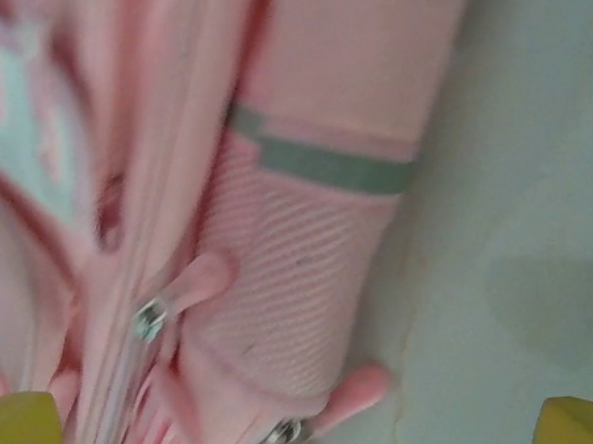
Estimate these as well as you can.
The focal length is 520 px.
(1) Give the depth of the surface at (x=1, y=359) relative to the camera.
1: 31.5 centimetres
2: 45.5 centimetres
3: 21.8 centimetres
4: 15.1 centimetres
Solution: 3: 21.8 centimetres
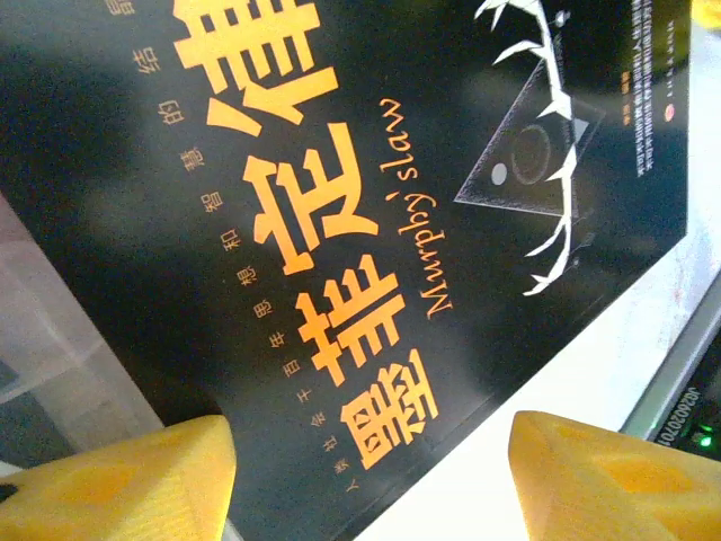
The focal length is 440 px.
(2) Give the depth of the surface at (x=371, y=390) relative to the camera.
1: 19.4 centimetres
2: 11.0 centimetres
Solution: 2: 11.0 centimetres
